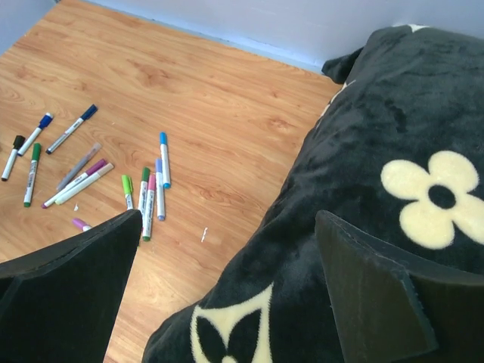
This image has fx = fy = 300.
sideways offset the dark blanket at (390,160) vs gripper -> right: 167 millimeters
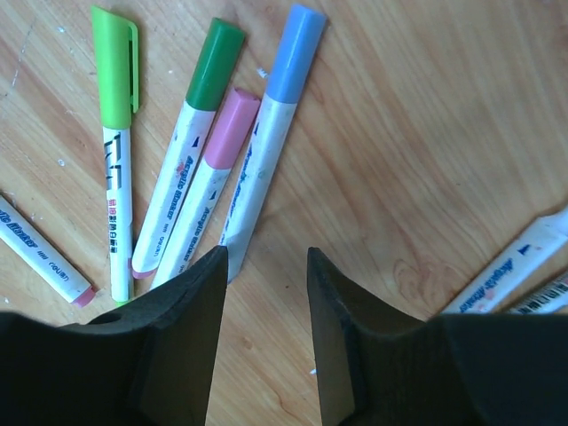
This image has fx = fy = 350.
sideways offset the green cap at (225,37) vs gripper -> left: 12 millimeters
